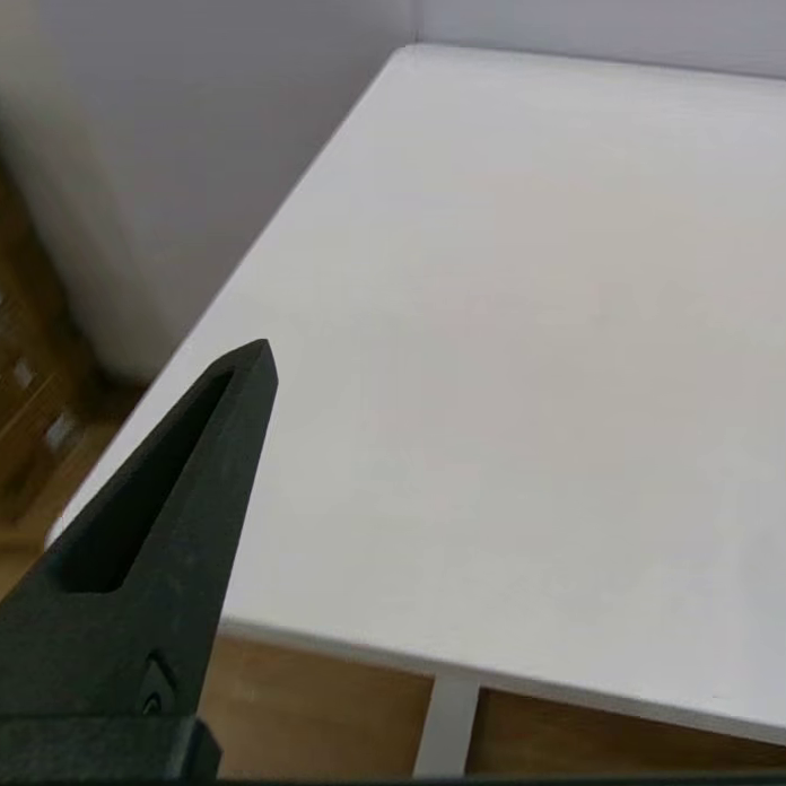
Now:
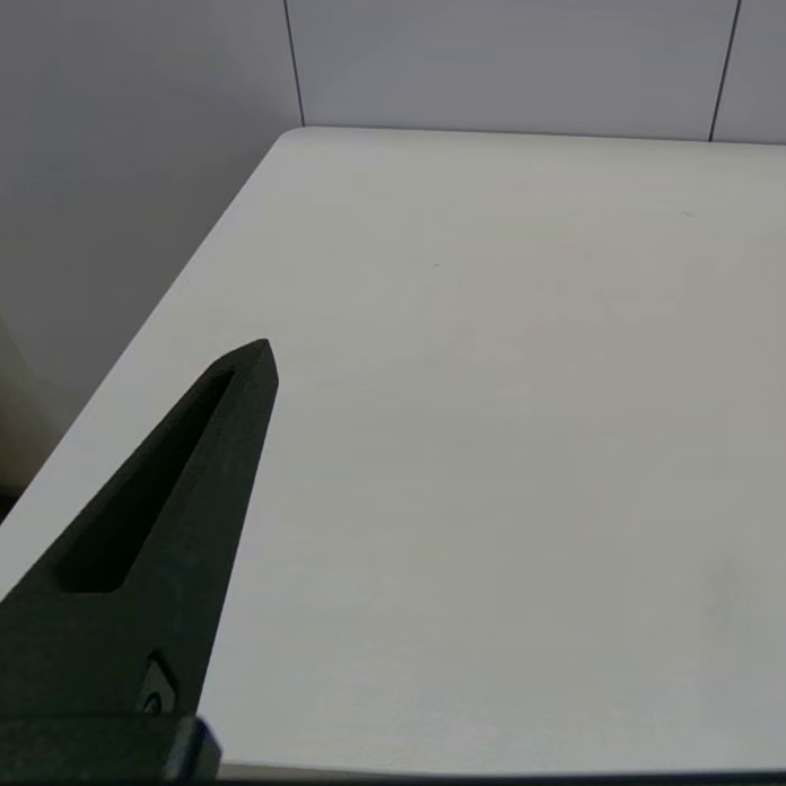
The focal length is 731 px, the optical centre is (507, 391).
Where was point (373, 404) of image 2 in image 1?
[470, 329]
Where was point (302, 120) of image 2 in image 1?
[416, 33]
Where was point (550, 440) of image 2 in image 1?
[639, 381]
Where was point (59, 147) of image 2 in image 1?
[183, 48]
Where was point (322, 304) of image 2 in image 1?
[427, 225]
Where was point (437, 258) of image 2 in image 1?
[542, 188]
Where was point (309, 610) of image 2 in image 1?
[401, 515]
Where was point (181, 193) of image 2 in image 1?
[294, 102]
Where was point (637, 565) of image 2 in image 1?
[713, 510]
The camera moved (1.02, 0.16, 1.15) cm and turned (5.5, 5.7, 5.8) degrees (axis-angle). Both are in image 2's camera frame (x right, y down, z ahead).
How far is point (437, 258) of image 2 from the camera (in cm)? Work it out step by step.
In image 1: (542, 188)
Lens distortion: small
Corrected for the turn = (542, 188) rotated by (-5.5, -5.7, -5.8) degrees = (453, 263)
Shift in x = 453 − 437 = 16 px
Pixels from centre = 453 − 507 = -54 px
Depth = (focal length × move right − pixels from centre × move ahead) / shift = (731 × 1.02 − (-54) × 1.15) / 16 = (745.62 − (-62.1)) / 16 = 807.72 / 16 = 50.5 cm
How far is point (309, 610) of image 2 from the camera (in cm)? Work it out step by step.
In image 1: (401, 515)
Lens distortion: small
Corrected for the turn = (401, 515) rotated by (-5.5, -5.7, -5.8) degrees = (340, 606)
Shift in x = 340 − 309 = 31 px
Pixels from centre = 340 − 507 = -167 px
Depth = (focal length × move right − pixels from centre × move ahead) / shift = (731 × 1.02 − (-167) × 1.15) / 31 = (745.62 − (-192.05)) / 31 = 937.67 / 31 = 30.2 cm
